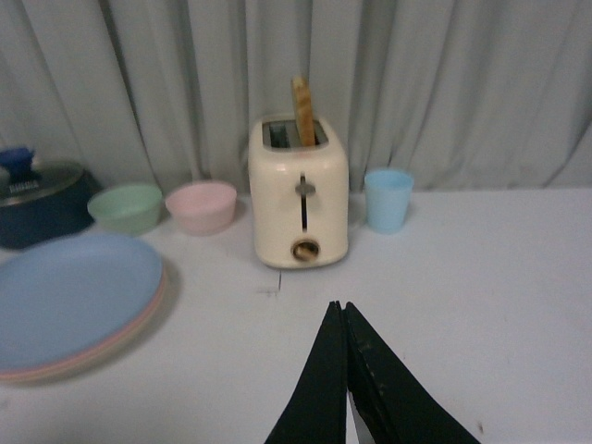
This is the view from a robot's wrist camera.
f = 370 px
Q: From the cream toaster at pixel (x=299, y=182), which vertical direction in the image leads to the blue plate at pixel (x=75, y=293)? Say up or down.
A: down
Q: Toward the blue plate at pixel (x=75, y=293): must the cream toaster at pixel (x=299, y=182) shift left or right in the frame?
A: left
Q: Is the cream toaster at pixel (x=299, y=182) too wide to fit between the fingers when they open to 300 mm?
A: No.
